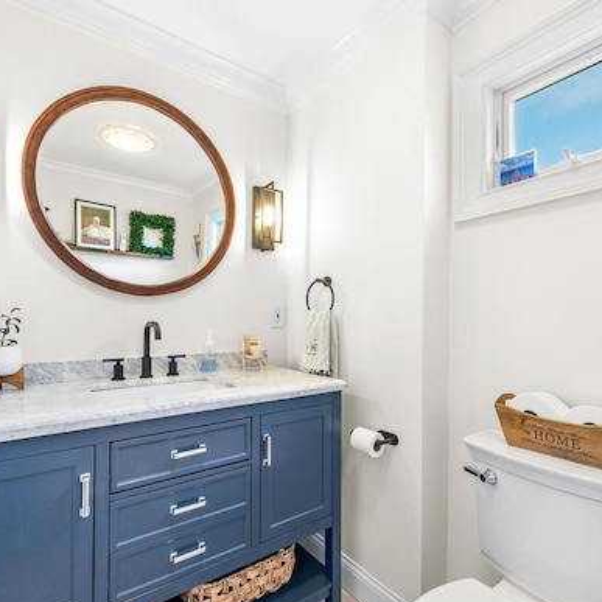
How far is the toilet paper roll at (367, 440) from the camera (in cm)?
150.7
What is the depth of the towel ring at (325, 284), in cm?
184.3
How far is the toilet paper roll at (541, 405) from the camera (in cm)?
118.5
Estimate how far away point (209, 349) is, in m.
1.84
